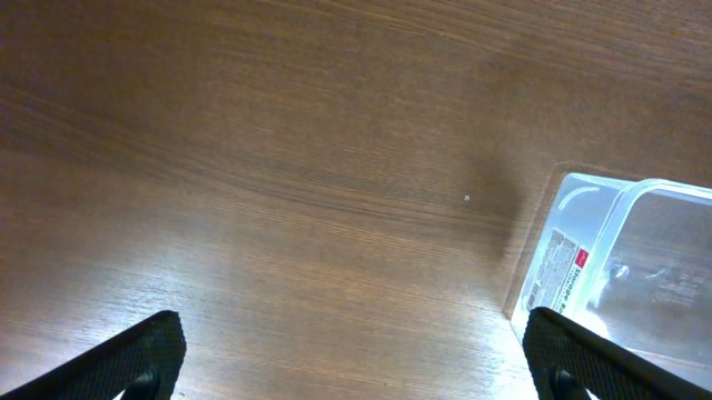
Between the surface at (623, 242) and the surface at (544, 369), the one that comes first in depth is the surface at (544, 369).
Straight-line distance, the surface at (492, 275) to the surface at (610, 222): 13.3 centimeters.
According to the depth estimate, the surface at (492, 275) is 34.9 centimeters from the camera.
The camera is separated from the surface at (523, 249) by 34.1 centimeters.
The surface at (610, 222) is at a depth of 23.4 centimeters.
